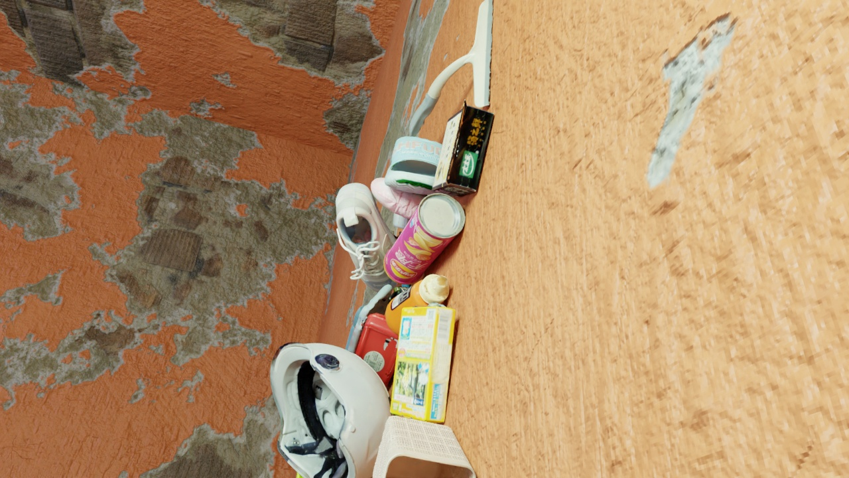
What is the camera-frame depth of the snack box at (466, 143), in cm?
85.4
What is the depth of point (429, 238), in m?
0.90
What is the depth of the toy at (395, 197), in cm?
104.8
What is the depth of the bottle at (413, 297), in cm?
87.5
